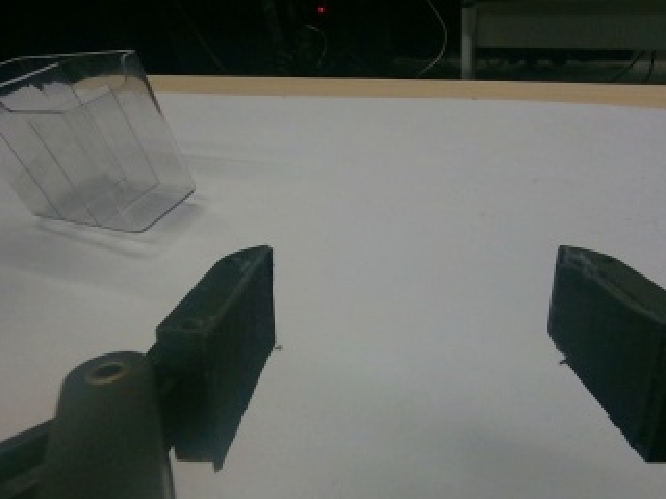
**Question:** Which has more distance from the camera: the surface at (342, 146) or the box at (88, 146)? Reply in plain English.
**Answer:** The more distant is the surface at (342, 146).

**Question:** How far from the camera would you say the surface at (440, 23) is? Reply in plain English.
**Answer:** Looks like 65.1 in.

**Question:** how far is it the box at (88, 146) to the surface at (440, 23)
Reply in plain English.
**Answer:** Roughly 65.7 in in a straight line.

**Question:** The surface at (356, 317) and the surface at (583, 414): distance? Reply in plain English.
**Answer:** About 4.6 in apart.

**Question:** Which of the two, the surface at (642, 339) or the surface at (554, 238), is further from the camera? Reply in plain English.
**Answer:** The surface at (554, 238) is farther.

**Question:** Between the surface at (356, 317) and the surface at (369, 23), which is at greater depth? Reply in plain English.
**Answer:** The surface at (369, 23) is the more distant one.

